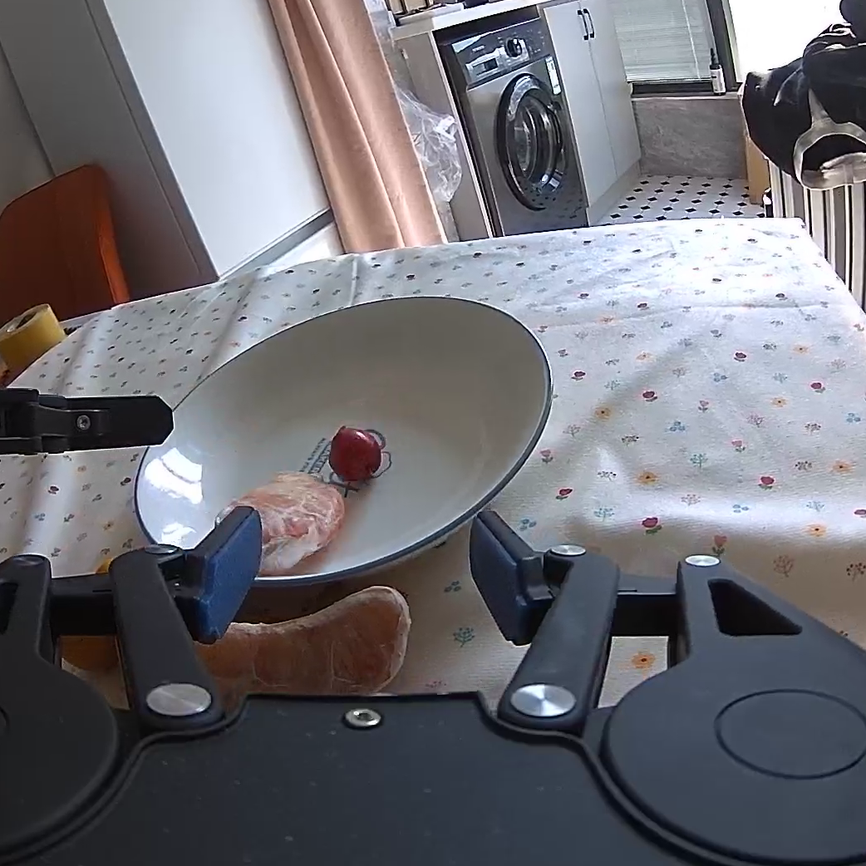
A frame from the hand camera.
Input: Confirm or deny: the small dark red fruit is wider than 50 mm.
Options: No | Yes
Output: No
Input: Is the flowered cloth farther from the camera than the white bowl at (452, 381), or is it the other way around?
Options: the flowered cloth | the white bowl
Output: the white bowl
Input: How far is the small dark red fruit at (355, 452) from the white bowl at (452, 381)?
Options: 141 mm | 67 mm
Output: 67 mm
